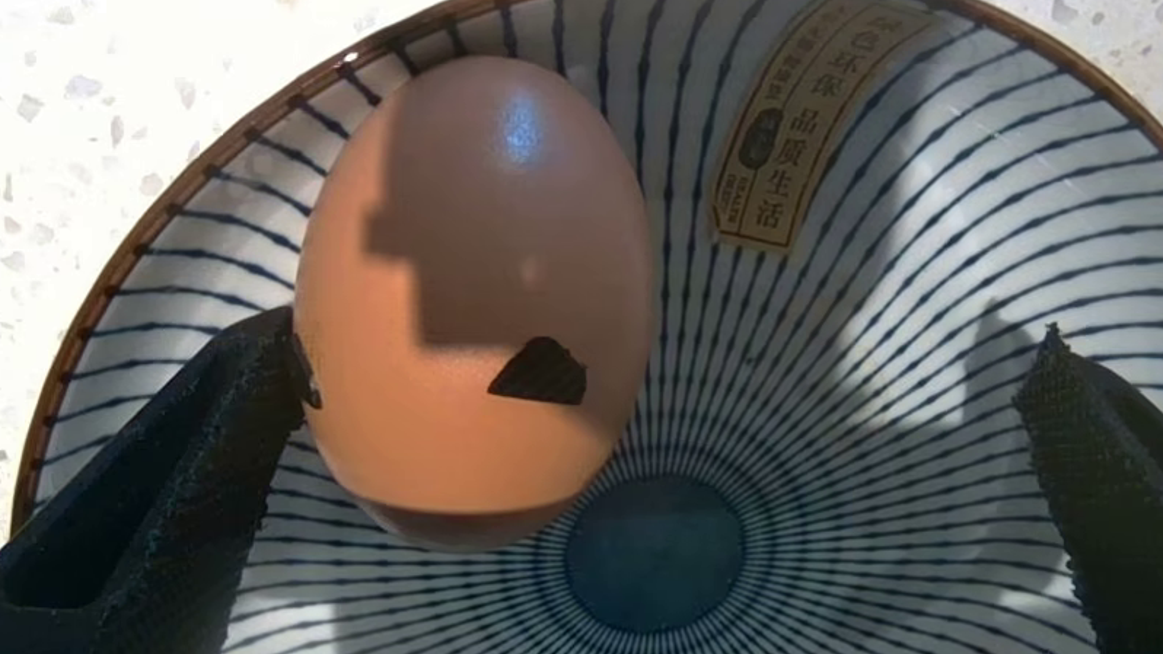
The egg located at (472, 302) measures 0.04m across.
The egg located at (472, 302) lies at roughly 0.09m from the camera.
